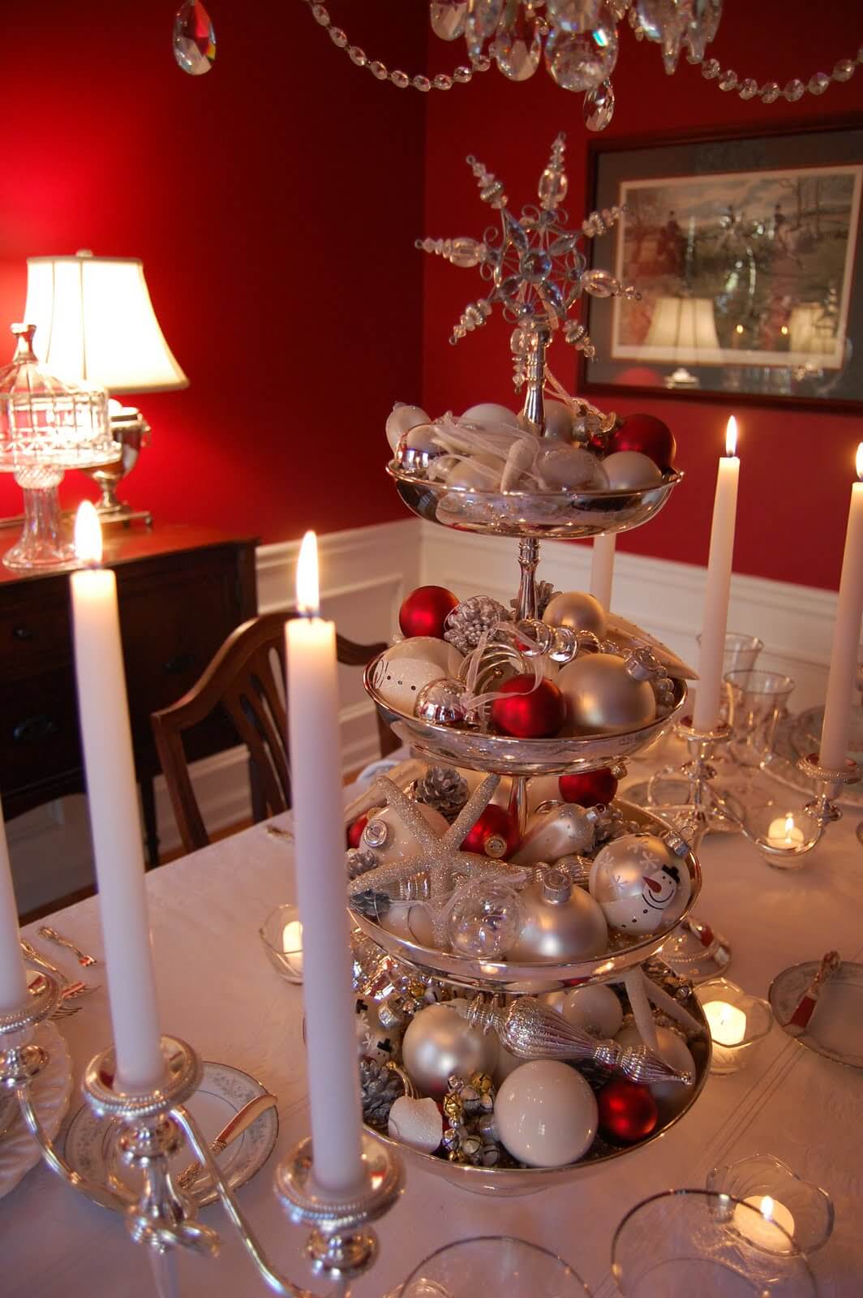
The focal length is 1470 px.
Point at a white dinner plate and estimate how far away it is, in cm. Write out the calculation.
Location: (209, 1120)
Opposite edges: (66, 1157), (276, 1118)
Apparent size = √((276 - 66)² + (1157 - 1118)²) = 214 px
Physical size ≈ 18.4 cm
Depth = focal length · physical size / apparent size = 1470 · 18.4 / 214 = 126.4 cm
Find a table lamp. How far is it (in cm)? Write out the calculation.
Location: (103, 347)
Opposite edges: (77, 253), (149, 521)
Apparent size = √((149 - 77)² + (521 - 253)²) = 278 px
Physical size ≈ 47.8 cm
Depth = focal length · physical size / apparent size = 1470 · 47.8 / 278 = 252.8 cm
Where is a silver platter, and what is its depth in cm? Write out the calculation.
Location: (540, 967)
Opposite edges: (397, 960), (693, 905)
Apparent size = √((693 - 397)² + (960 - 905)²) = 301 px
Physical size ≈ 23.3 cm
Depth = focal length · physical size / apparent size = 1470 · 23.3 / 301 = 113.8 cm
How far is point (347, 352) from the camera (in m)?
3.621
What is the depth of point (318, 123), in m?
3.338
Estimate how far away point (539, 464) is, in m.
1.143
